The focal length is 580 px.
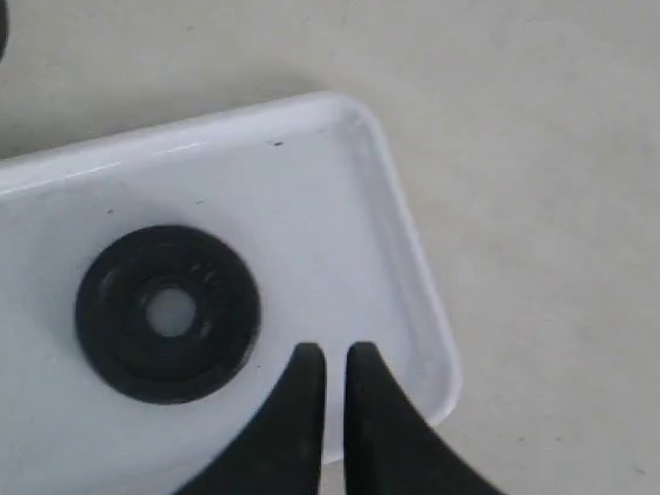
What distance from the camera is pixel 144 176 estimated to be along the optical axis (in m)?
0.327

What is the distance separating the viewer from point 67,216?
1.050 feet

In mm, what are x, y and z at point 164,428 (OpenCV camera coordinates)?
(-87, 95, 312)

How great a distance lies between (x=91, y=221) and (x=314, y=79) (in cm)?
15.2

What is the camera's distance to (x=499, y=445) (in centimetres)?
33.2

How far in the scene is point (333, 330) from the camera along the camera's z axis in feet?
1.081

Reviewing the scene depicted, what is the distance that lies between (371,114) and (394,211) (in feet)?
0.193

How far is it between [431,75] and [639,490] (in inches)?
10.75

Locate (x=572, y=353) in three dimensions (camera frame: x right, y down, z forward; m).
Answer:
(0.143, 0.062, 0.343)

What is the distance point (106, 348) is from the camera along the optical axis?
0.304m

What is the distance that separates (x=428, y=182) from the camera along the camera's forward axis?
1.141 ft

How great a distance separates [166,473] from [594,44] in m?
0.363

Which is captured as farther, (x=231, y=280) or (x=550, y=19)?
(x=550, y=19)

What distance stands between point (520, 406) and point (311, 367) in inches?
10.55

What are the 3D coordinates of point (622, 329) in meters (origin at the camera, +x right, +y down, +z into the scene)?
(0.176, 0.049, 0.348)

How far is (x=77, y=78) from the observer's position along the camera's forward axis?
1.093ft

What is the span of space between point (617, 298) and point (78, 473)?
1.037 ft

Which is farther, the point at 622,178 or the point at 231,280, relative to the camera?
the point at 622,178

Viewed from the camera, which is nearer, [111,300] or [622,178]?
[111,300]

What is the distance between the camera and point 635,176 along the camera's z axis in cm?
36.2

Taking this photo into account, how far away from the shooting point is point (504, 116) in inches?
14.12
